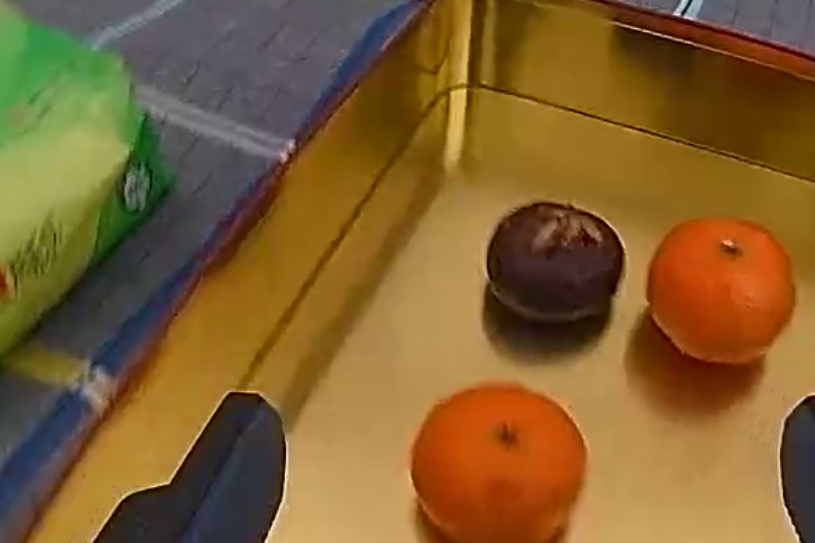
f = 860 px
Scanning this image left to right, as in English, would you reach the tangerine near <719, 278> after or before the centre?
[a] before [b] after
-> [b]
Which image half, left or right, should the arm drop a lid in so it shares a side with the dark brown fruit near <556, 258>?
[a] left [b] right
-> [b]
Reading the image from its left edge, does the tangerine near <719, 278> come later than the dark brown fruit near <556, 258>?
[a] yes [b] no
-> [a]
